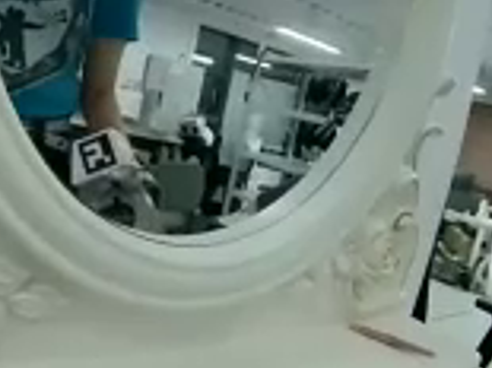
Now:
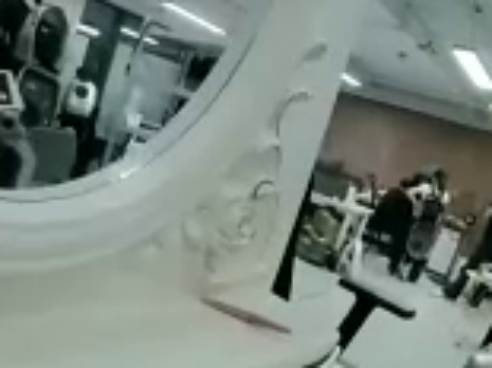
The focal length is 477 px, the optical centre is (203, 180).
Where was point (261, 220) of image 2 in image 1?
[404, 250]
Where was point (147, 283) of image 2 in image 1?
[302, 313]
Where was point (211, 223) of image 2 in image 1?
[357, 255]
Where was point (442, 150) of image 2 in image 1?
out of view
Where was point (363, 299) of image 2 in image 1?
out of view
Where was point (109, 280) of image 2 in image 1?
[270, 312]
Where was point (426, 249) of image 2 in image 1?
out of view
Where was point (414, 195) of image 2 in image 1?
out of view
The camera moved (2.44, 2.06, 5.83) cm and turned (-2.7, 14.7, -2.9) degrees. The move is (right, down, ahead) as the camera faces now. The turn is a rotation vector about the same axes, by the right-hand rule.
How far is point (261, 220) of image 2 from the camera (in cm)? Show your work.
Match in image 1: (404, 250)
Lens distortion: too large to triangulate
Estimated depth ≈ 56.7 cm
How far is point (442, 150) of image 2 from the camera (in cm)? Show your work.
Match in image 1: out of view, so can't triangulate
Estimated depth ≈ 485.9 cm
